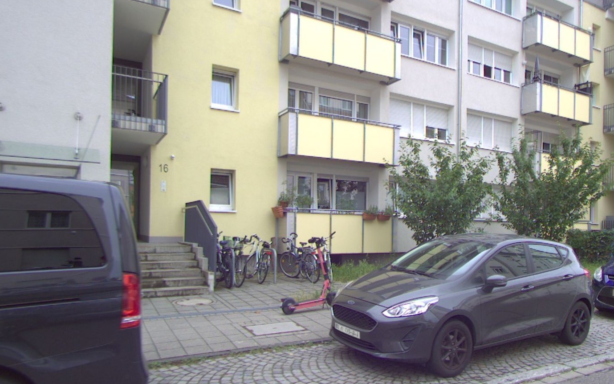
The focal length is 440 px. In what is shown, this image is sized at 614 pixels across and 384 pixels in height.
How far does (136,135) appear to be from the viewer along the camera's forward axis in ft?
36.9

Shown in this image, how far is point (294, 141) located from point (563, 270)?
8.40m

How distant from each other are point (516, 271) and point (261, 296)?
179 inches

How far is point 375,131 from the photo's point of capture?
14.0m

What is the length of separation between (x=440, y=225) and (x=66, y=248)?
10378mm

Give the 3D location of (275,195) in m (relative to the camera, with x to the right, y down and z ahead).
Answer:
(-0.92, 0.10, 13.26)

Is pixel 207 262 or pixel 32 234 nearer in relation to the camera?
pixel 32 234

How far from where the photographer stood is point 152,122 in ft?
33.9

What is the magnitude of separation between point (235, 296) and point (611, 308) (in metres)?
7.12

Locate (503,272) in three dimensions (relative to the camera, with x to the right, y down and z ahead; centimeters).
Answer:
(261, 102, 560)

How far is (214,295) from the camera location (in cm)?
818

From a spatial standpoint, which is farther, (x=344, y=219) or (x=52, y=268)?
(x=344, y=219)

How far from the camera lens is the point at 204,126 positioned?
12447 mm

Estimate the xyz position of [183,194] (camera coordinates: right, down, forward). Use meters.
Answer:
(-3.30, 0.09, 12.09)

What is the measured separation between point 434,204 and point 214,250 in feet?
19.6

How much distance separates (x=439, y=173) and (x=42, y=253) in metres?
10.3

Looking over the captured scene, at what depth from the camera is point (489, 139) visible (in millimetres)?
17976

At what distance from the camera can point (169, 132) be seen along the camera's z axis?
12.0 meters

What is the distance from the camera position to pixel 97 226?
3051 millimetres

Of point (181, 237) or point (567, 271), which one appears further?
point (181, 237)

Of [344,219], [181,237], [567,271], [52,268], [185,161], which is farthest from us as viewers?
[344,219]

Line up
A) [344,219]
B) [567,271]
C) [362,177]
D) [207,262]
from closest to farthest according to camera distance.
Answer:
1. [567,271]
2. [207,262]
3. [344,219]
4. [362,177]

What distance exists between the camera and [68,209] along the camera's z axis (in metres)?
3.12
